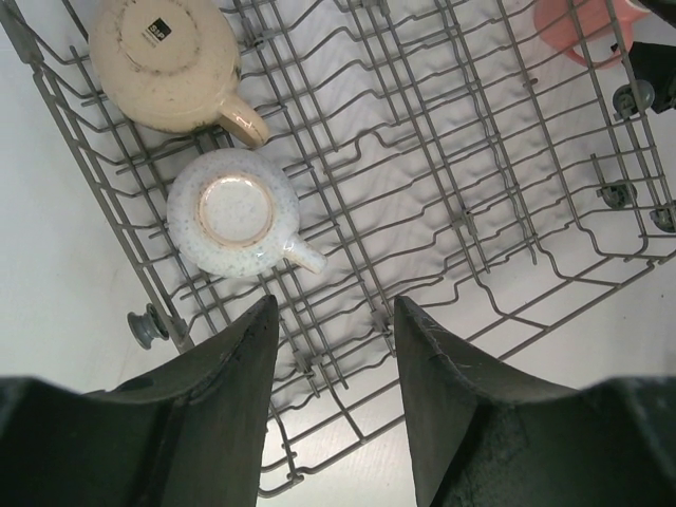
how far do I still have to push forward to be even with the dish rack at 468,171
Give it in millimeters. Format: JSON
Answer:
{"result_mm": 258}
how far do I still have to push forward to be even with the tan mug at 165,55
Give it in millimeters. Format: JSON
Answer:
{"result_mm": 182}
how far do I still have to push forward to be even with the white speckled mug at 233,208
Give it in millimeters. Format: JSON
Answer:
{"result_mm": 120}
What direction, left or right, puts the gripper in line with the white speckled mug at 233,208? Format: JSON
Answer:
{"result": "left"}
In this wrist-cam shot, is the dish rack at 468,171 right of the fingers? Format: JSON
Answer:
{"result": true}
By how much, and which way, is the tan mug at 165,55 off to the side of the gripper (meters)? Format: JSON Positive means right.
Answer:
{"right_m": -0.109}
